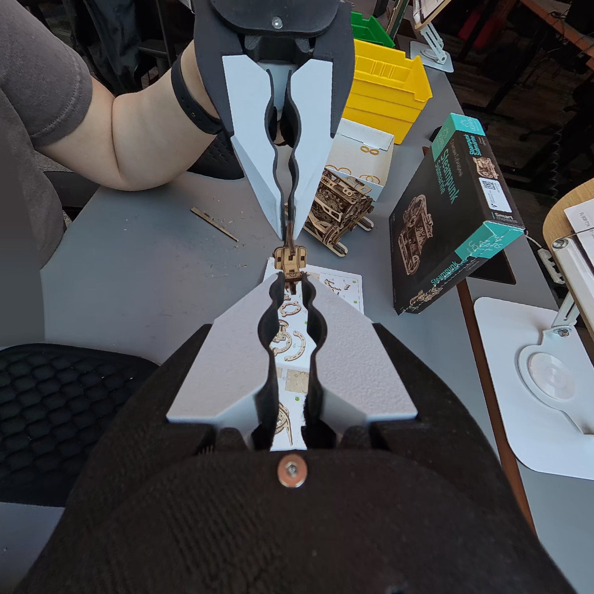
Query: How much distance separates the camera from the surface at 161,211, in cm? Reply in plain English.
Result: In this image, the depth of the surface at 161,211 is roughly 38.2 cm.
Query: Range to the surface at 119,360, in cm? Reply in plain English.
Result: The surface at 119,360 has a depth from the camera of 25.8 cm.
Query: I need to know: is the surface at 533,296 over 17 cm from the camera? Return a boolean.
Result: true
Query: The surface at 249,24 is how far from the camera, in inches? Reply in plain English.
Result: Measured from the camera, the surface at 249,24 is 5.3 in away.
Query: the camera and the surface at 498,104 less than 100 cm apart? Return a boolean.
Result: false
